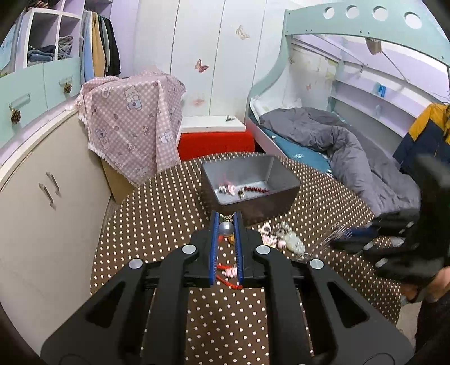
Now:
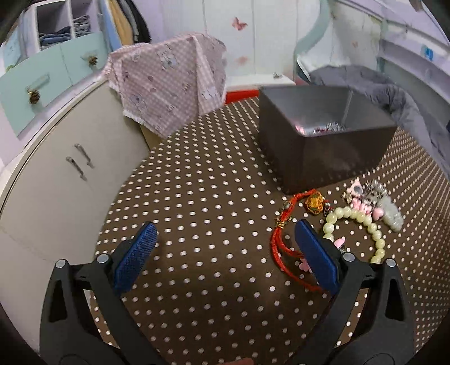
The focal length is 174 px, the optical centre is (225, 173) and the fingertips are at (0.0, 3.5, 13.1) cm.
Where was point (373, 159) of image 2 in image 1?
[286, 207]
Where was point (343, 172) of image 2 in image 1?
[259, 218]
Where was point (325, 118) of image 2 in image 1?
[253, 177]
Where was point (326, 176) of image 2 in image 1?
[245, 221]
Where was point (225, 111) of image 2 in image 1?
[178, 168]
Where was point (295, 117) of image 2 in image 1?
[228, 178]
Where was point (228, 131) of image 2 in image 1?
[180, 187]
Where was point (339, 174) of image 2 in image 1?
[255, 219]
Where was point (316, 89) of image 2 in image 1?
[243, 161]
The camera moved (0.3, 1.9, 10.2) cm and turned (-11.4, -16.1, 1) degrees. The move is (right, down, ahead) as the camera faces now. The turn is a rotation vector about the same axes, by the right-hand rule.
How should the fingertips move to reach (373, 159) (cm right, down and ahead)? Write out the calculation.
Same point in image 1: (286, 207)
Lens distortion: too large to triangulate
Depth by eye ~ 14.0 cm
Right of the camera ~ 16.3 cm
Down from the camera ~ -1.6 cm
Offset = (right, down, depth) - fingertips = (16.3, -1.6, 14.0) - (0.0, 3.5, 13.1) = (16.3, -5.1, 0.9) cm
Between the fingers? no
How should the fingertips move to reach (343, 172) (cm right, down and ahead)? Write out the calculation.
Same point in image 1: (259, 218)
Lens distortion: too large to triangulate
Depth by eye ~ 14.3 cm
Right of the camera ~ 11.6 cm
Down from the camera ~ -0.1 cm
Offset = (right, down, depth) - fingertips = (11.6, -0.1, 14.3) - (0.0, 3.5, 13.1) = (11.6, -3.6, 1.2) cm
Between the fingers? no
